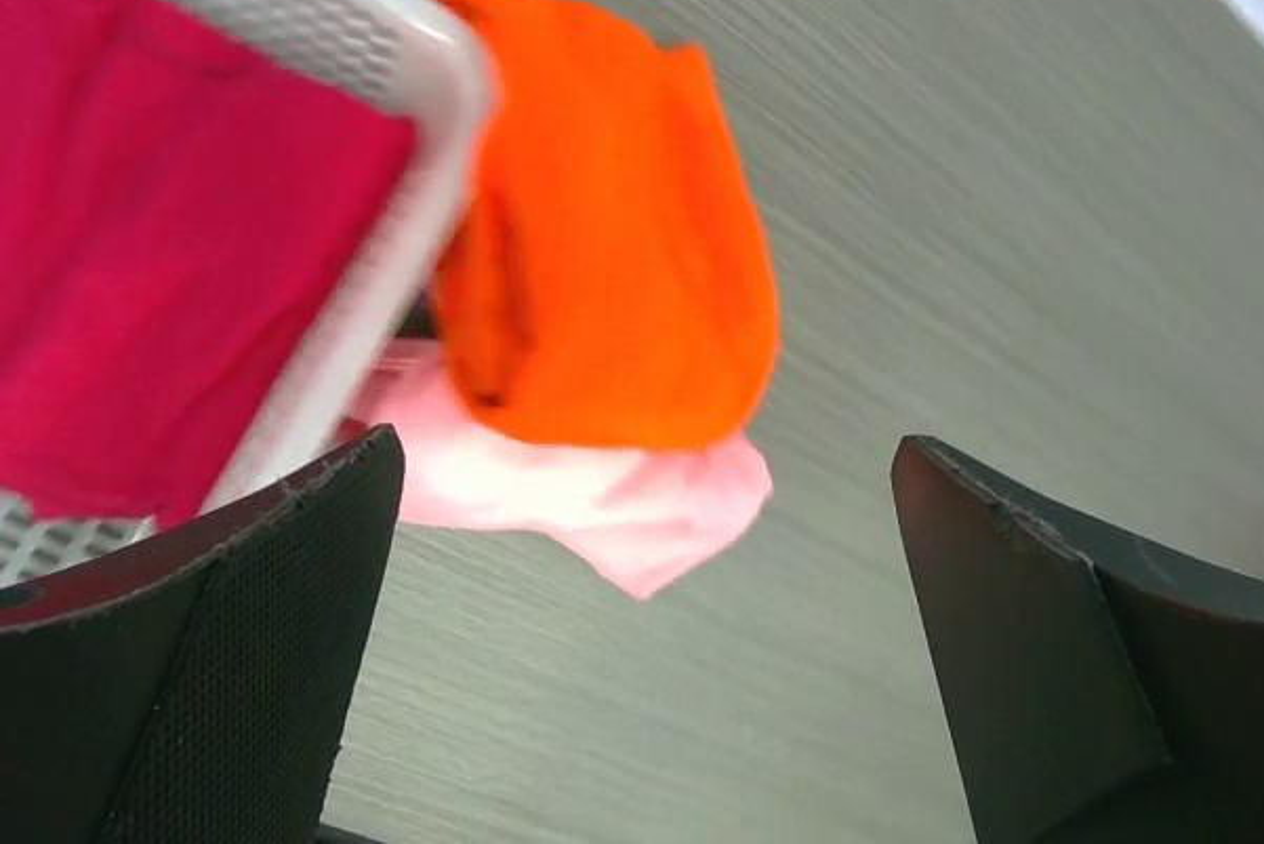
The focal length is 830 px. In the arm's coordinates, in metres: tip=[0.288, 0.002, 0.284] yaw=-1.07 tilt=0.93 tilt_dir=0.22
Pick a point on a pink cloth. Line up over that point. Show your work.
Pink cloth: pixel (194, 190)
Going straight down, the gripper lands at: (512, 398)
Offset right in the image ≈ -0.110 m
Offset up in the image ≈ 0.078 m
Image right, in the arm's axes = (cos(yaw), sin(yaw)) = (cos(-1.07), sin(-1.07)) = (0.480, -0.877)
Image up, in the arm's axes = (-sin(yaw), cos(yaw)) = (0.877, 0.480)
Move = offset right × image right + offset up × image up = -0.110 × (0.480, -0.877) + 0.078 × (0.877, 0.480) = (0.016, 0.134) m
New position = tip + move = (0.288, 0.002) + (0.016, 0.134) = (0.304, 0.136) m
Length of the move = √(0.016² + 0.134²) = 0.135 m
Lined up before the move (within 0.02 m)? 0.135 ≥ 0.02, so no
